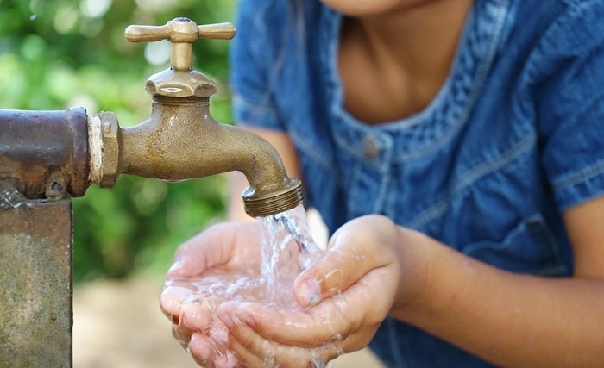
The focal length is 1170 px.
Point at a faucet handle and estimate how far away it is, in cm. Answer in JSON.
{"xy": [179, 55], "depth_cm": 51.1}
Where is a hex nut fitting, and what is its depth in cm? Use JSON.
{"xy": [110, 148], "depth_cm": 50.2}
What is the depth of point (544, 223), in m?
0.710
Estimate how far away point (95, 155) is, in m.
0.499
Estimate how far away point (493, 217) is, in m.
0.711
